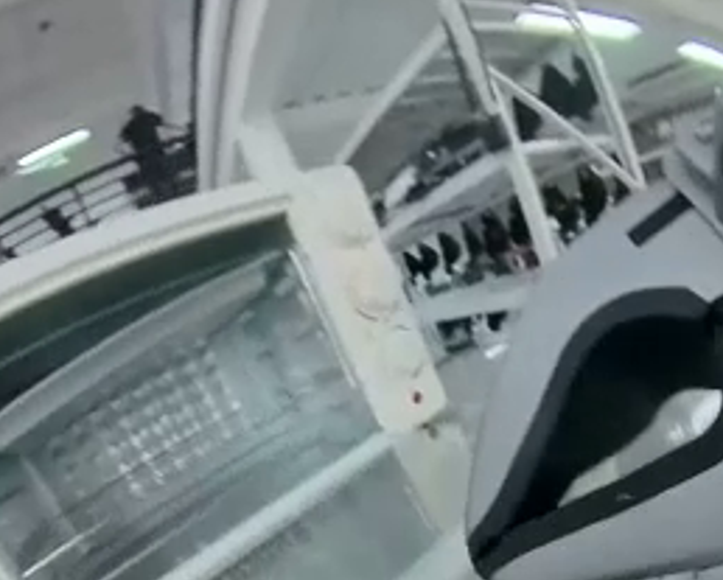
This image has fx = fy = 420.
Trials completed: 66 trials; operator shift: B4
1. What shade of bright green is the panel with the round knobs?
It's not green; it's white or cream
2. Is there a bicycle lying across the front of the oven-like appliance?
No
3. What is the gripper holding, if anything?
Nothing that can be seen
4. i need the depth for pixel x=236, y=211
From the lens, pixel x=236, y=211 is about 358mm away.
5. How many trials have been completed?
66 trials
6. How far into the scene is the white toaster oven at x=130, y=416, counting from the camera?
From the lens, the white toaster oven at x=130, y=416 is about 473mm away.
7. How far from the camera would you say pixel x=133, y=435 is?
The camera is separated from pixel x=133, y=435 by 468mm.
